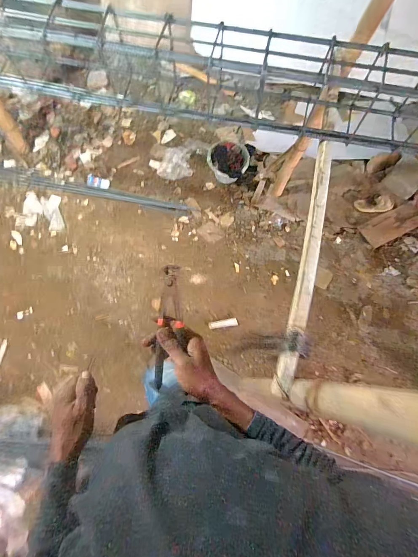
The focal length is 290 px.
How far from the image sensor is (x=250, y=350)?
1423 mm

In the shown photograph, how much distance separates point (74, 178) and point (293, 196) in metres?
1.312

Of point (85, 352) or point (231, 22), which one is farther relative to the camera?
point (231, 22)

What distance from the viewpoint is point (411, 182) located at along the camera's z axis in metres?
1.849

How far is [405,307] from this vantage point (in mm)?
1599

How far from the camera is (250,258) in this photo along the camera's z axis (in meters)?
1.657

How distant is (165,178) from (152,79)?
2.508 ft

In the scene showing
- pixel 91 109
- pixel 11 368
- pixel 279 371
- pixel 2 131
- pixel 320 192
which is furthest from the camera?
pixel 91 109

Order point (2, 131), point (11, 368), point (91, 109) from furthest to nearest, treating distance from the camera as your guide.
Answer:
point (91, 109) > point (2, 131) > point (11, 368)

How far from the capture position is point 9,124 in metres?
1.745

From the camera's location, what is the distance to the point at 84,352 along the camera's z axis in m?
1.423

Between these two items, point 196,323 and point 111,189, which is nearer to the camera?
point 196,323

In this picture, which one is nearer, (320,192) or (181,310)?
(320,192)

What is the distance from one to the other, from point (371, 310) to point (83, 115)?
214.1cm

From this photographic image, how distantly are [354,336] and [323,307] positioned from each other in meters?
0.209

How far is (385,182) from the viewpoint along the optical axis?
1.892m

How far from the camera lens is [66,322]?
1470mm

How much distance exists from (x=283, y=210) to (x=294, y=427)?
3.783 feet

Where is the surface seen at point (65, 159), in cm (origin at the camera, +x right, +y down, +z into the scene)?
(-88.1, -72.9, 179.5)

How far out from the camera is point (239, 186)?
181.1cm

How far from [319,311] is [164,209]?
3.460ft

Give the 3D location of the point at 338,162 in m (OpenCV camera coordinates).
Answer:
(0.874, -0.778, 1.972)

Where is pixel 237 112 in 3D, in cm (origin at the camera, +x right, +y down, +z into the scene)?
(20.5, -119.4, 211.1)
